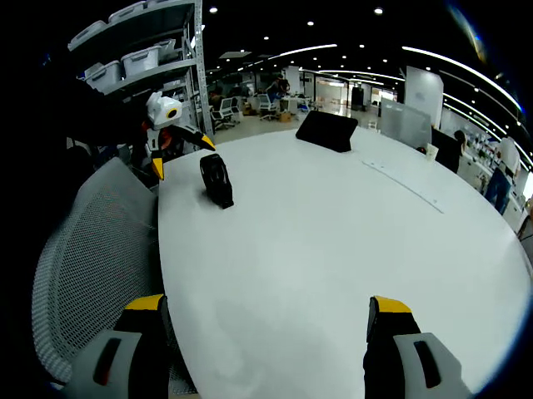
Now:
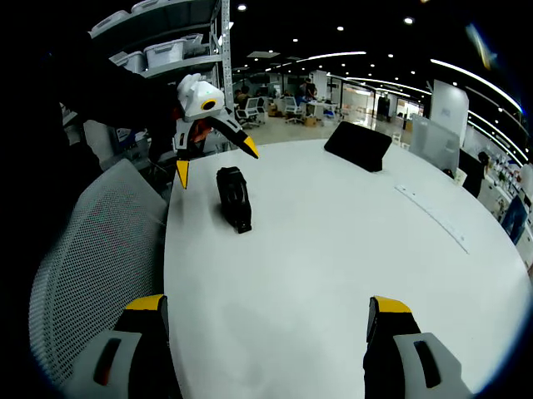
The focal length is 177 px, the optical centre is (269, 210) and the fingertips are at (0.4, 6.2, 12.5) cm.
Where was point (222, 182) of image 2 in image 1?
[205, 166]
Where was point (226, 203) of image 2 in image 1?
[209, 183]
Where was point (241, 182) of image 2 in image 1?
[221, 165]
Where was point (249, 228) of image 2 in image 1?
[232, 203]
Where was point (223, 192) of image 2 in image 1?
[206, 175]
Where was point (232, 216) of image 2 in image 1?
[216, 196]
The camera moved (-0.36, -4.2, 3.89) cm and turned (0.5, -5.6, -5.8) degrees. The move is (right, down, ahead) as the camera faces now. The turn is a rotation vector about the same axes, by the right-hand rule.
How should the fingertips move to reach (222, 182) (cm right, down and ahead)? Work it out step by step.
Match in image 1: (205, 166)
Lens distortion: too large to triangulate
Depth by eye ≈ 30.3 cm
Right of the camera ≈ -8.3 cm
Down from the camera ≈ -5.0 cm
From the fingertips = (right, down, depth) - fingertips = (-8.3, -5.0, 30.3) - (0.4, 6.2, 12.5) = (-8.7, -11.2, 17.8) cm
Between the fingers? no
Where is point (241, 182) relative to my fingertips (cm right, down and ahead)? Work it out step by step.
Match in image 1: (221, 165)
Lens distortion: too large to triangulate
Depth by eye ≈ 29.8 cm
Right of the camera ≈ -4.9 cm
Down from the camera ≈ -4.9 cm
From the fingertips = (right, down, depth) - fingertips = (-4.9, -4.9, 29.8) - (0.4, 6.2, 12.5) = (-5.3, -11.1, 17.3) cm
Between the fingers? no
